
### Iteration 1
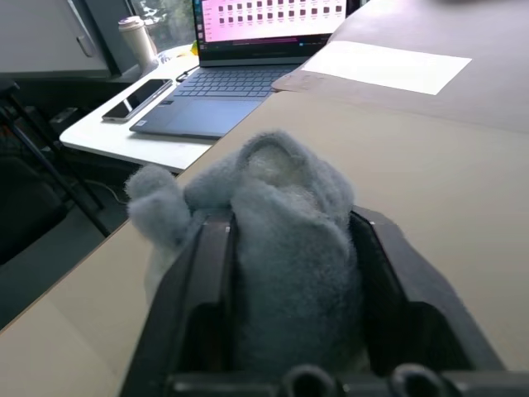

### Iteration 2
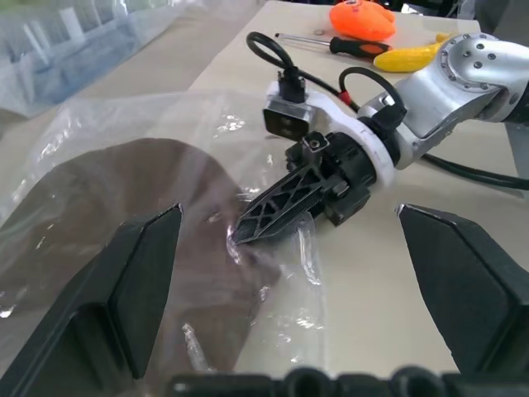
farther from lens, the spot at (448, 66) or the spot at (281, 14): spot at (281, 14)
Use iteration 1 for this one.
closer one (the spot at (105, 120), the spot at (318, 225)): spot at (318, 225)
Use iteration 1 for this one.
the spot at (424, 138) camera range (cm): 15.8
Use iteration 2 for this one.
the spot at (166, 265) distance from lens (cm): 8.5
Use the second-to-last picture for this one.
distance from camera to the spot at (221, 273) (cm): 6.3
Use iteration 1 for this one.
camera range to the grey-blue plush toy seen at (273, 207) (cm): 7.7
